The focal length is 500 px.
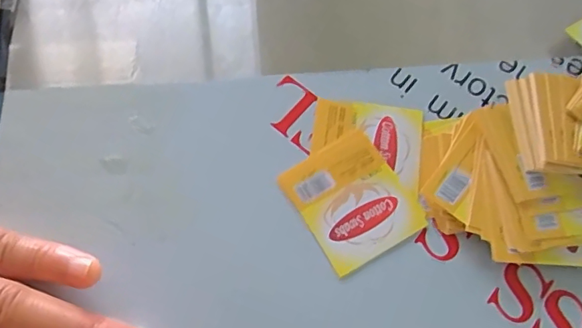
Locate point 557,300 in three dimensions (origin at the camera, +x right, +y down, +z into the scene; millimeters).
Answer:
(95, 49, 178)

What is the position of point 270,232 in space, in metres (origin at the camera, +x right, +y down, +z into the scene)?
(-0.008, 0.025, 0.185)

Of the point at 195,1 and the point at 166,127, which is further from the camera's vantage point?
the point at 195,1

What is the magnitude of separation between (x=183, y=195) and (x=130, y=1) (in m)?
0.096

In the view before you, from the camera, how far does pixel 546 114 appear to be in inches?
7.72

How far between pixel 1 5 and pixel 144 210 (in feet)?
0.374

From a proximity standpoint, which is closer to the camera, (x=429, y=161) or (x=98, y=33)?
(x=429, y=161)

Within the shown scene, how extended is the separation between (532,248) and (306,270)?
3.17 inches

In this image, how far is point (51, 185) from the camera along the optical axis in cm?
19.1

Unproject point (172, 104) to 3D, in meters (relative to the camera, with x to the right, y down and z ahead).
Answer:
(-0.048, -0.024, 0.202)

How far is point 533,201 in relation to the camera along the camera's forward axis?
183 millimetres

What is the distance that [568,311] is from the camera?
177 mm

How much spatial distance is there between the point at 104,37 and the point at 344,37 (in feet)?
0.355

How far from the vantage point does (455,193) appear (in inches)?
7.41

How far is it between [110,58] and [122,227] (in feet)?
0.243

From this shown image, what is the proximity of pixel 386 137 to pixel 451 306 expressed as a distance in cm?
6.8

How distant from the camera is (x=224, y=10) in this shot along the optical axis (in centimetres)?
24.0

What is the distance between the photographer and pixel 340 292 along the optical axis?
17.7 centimetres

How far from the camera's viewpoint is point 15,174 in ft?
0.631

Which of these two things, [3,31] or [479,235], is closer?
[479,235]

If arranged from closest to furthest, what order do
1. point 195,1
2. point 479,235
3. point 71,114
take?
point 479,235 < point 71,114 < point 195,1

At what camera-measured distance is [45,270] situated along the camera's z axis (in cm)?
16.4

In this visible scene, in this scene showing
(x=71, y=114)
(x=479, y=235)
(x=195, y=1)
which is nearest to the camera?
(x=479, y=235)
